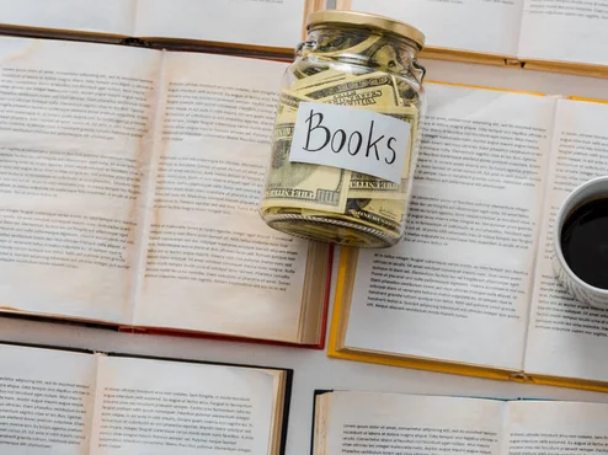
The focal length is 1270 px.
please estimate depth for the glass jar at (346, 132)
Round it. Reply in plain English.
The range from the camera to the glass jar at (346, 132) is 33 in.

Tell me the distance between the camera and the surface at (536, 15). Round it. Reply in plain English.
The surface at (536, 15) has a depth from the camera of 36 in.

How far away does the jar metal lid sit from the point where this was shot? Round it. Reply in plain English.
The range from the camera to the jar metal lid is 33 in.

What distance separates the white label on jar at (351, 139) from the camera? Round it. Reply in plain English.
The distance from the camera to the white label on jar at (351, 139) comes out to 33 in.

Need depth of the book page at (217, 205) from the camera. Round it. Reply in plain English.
The camera is separated from the book page at (217, 205) by 36 in.

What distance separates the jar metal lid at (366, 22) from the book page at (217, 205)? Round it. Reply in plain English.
The jar metal lid at (366, 22) and the book page at (217, 205) sit about 7 in from each other.

